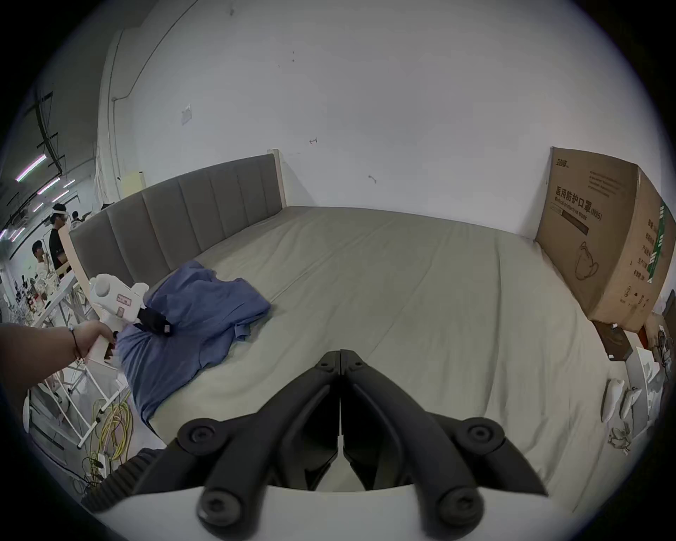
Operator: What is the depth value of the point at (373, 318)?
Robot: 40cm
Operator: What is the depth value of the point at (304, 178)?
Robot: 111cm
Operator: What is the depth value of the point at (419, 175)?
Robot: 85cm
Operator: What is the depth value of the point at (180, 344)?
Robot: 34cm
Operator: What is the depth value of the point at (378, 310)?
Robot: 42cm
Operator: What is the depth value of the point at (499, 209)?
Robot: 74cm
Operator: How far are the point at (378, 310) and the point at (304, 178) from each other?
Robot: 99cm
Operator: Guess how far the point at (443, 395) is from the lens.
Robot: 24cm
